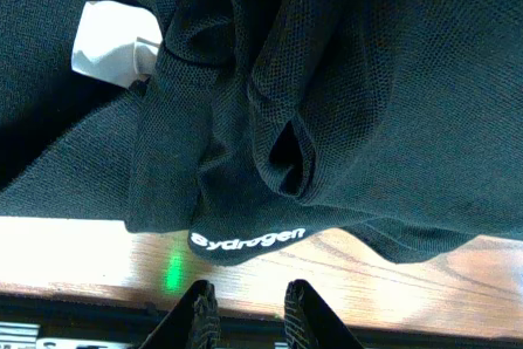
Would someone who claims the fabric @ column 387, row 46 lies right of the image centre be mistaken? no
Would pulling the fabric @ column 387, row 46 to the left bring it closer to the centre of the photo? yes
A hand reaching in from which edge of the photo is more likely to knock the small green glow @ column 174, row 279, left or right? left
